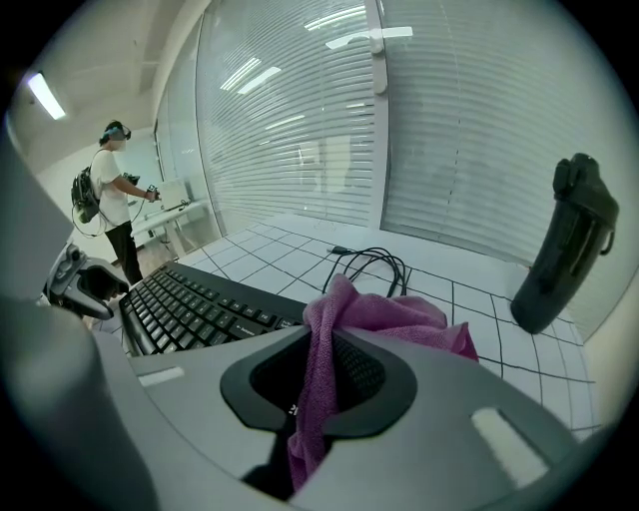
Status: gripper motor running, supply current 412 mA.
(1) Which is more close to camera, the surface at x=418, y=212 or the surface at x=191, y=171?
Solution: surface at x=418, y=212
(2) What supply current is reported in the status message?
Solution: 412 mA
(3) Which one is more distant from the lens: the keys at x=191, y=304 or the surface at x=370, y=182?
Solution: surface at x=370, y=182
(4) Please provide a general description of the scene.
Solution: The view shows a gripper over a table with a grid-patterned surface, on which a keyboard, a piece of fabric, a coiled cable and an upright container-like object can be seen. Behind the table are glass panels with horizontal blinds. A person wearing a backpack and a headset stands in the background.
(5) What distance is the surface at x=268, y=200 from the camera at? Give it in cm.
Solution: 60.9
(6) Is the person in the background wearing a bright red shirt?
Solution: No, the shirt is white.
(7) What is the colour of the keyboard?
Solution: The keyboard is black.
